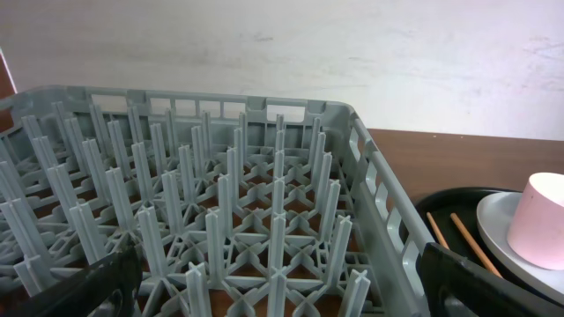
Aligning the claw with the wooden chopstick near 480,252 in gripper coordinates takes 22.4cm right and 16.3cm down.
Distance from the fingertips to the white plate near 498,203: 42.3cm.
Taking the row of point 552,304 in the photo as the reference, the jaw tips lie above it.
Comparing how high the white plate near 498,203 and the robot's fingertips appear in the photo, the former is higher.
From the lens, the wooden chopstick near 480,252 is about 32.0cm away.
